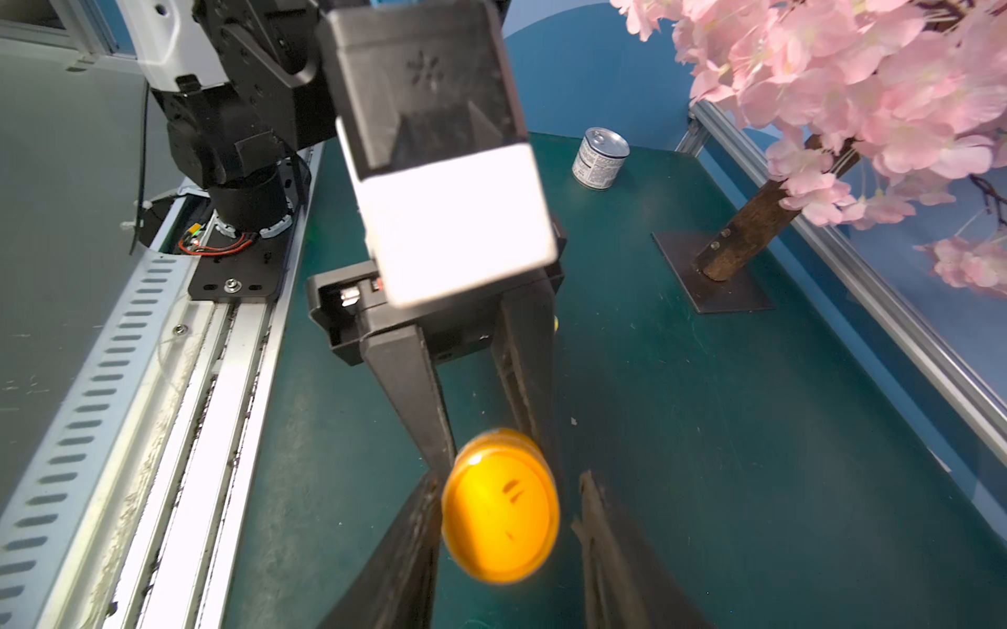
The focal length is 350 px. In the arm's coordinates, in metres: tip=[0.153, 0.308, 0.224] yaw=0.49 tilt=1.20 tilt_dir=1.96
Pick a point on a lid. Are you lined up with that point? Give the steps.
Lid: pixel (499, 522)
Going straight down, the gripper lands at: (429, 579)
Offset right in the picture ≈ -0.001 m
Offset up in the picture ≈ -0.005 m, ignoring height (the point only appears above the landing spot because of the viewpoint)
Picture right, in the arm's axes = (cos(yaw), sin(yaw)) = (cos(0.49), sin(0.49)) = (0.882, 0.471)
Picture up, in the arm's axes = (-sin(yaw), cos(yaw)) = (-0.471, 0.882)
Move = offset right × picture right + offset up × picture up = -0.001 × (0.882, 0.471) + (-0.005) × (-0.471, 0.882) = (0.001, -0.005) m
Target = tip + move = (0.153, 0.308) + (0.001, -0.005) = (0.154, 0.303) m
Distance to move = √(0.001² + (-0.005)²) = 0.005 m
Lined up (within 0.02 m)? 0.005 < 0.02, so yes
